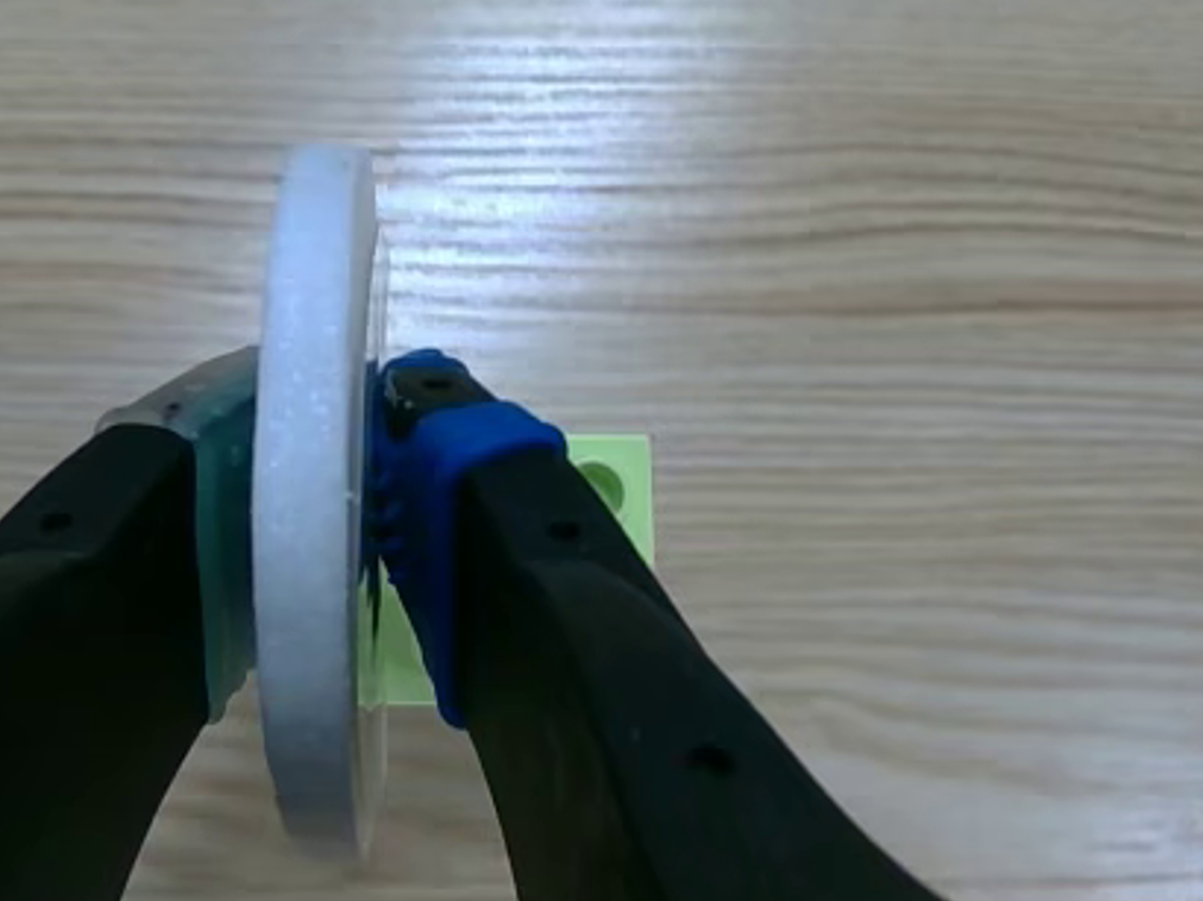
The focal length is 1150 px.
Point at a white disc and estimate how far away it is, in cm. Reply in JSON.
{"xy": [321, 341], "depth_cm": 9.3}
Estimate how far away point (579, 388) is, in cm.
20.0
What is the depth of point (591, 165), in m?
0.21
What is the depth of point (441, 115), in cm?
21.1
